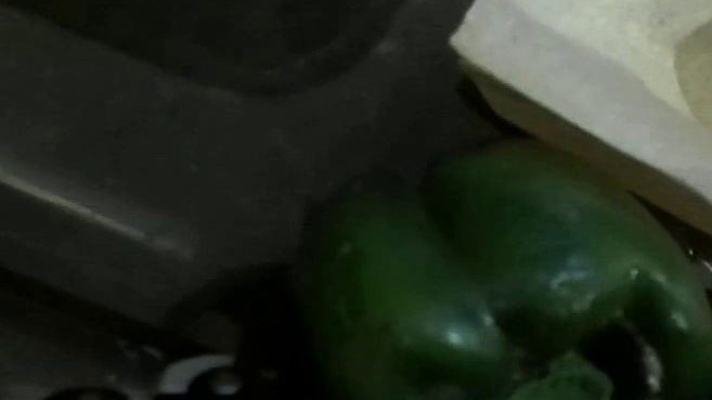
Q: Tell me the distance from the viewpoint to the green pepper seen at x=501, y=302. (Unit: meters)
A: 0.12
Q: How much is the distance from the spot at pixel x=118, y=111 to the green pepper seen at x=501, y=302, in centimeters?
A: 11
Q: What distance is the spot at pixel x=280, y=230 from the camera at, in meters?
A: 0.20
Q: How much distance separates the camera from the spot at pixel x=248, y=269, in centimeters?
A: 21
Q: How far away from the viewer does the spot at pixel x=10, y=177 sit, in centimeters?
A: 19
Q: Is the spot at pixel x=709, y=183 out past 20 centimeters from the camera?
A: no
